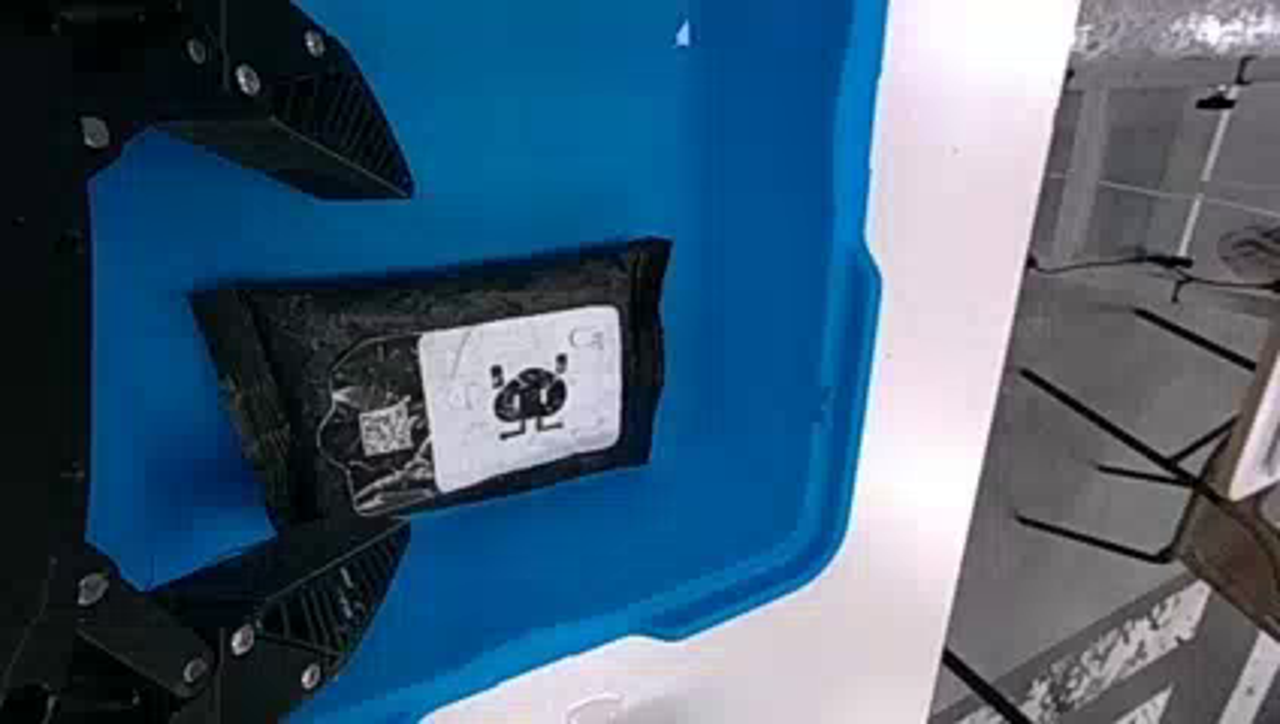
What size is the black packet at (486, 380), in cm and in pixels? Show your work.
True size ≈ 13.8 cm
Edges: (228, 409), (663, 361)
Size in the image = √((663 - 228)² + (409 - 361)²) = 438 px
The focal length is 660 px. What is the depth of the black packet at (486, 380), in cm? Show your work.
Depth = focal length × true size / size in the image = 660 × 13.8 / 438 = 20.8 cm
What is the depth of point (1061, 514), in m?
2.102
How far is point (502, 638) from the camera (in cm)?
20.3
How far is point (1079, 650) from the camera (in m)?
2.545
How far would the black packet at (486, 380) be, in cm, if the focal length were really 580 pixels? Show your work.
Depth = focal length × true size / size in the image = 580 × 13.8 / 438 = 18.3 cm
